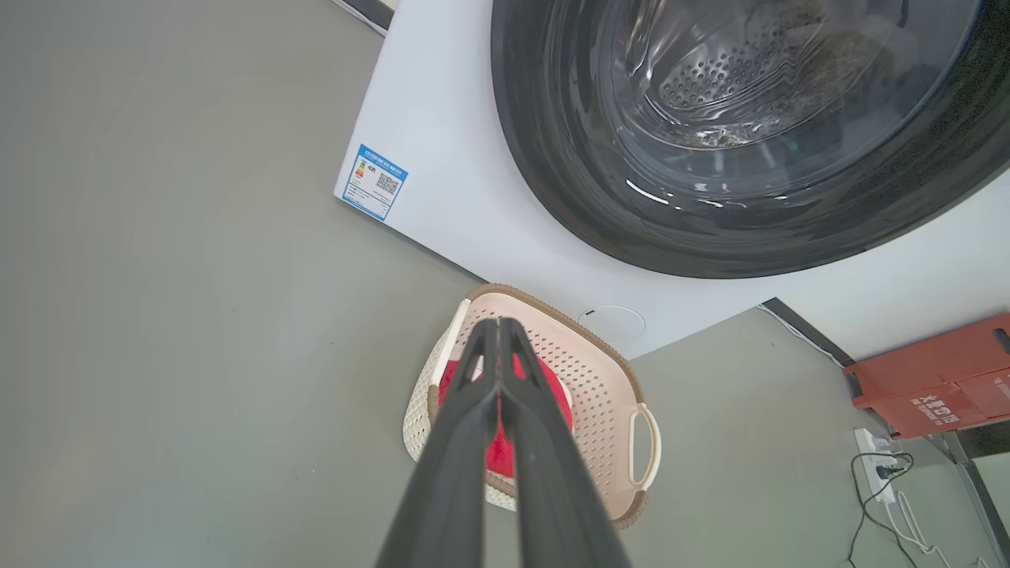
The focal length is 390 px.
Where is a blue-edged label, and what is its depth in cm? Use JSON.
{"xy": [376, 178], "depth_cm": 52.6}
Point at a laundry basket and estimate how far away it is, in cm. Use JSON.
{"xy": [594, 371], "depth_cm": 56.6}
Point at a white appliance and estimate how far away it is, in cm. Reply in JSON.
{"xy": [429, 156], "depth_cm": 48.2}
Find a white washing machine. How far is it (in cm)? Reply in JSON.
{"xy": [653, 156], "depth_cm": 43.1}
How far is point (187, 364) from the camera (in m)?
0.382
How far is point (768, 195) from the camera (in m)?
0.423
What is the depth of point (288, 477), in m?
0.382
